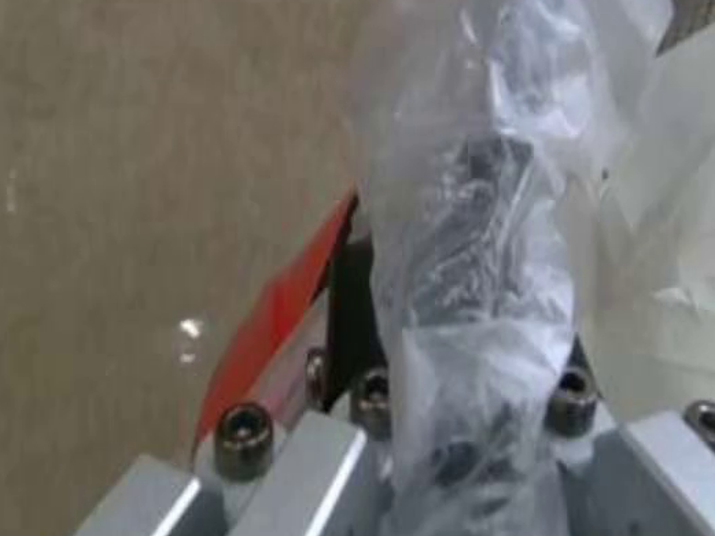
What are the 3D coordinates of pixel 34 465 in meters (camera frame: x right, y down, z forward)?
(-0.205, 0.094, 0.431)

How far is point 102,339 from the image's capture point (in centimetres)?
47.2

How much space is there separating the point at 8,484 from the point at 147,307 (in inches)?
4.84

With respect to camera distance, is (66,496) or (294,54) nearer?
(66,496)

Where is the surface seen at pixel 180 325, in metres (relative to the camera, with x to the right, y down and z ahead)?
(-0.130, 0.031, 0.495)

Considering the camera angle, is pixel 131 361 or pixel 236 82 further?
pixel 236 82

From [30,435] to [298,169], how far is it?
261 millimetres

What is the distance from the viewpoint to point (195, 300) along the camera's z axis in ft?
1.66

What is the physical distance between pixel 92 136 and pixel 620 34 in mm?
474

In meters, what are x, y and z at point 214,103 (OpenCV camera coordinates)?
(-0.122, -0.106, 0.572)

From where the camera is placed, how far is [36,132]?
19.92 inches

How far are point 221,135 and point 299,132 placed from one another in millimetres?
71

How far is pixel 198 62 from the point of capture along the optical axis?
0.58m

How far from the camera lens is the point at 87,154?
20.23 inches

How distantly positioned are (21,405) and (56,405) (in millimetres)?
21

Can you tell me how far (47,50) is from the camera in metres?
0.54

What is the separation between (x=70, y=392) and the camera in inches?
17.82

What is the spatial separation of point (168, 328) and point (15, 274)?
106 mm

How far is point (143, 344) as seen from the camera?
48.1 centimetres

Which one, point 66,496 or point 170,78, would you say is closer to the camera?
point 66,496

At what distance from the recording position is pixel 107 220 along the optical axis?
19.78 inches
